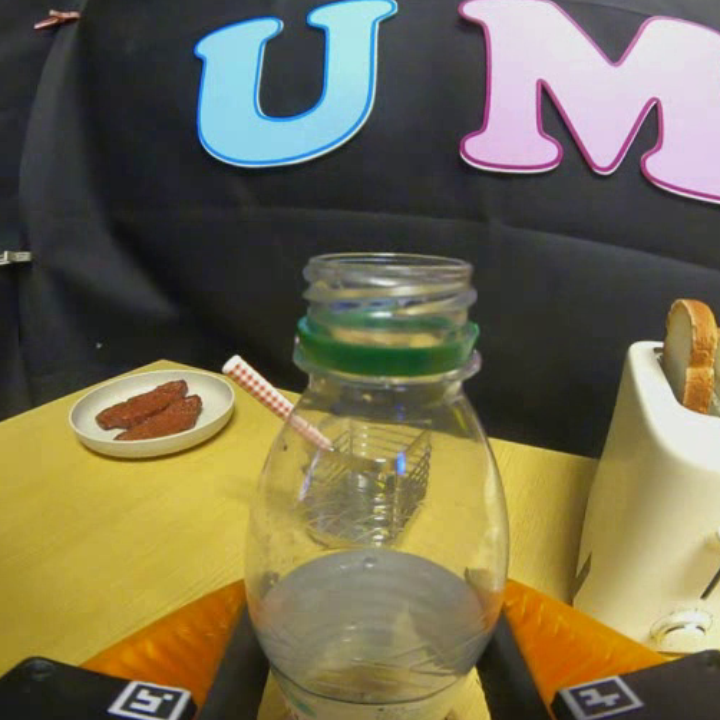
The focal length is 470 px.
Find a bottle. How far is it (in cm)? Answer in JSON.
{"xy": [379, 519], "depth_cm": 8.4}
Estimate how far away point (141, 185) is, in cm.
69.4
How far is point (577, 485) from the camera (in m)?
0.394
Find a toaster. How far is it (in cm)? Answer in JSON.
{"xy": [716, 495], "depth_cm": 16.1}
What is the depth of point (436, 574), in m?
0.085
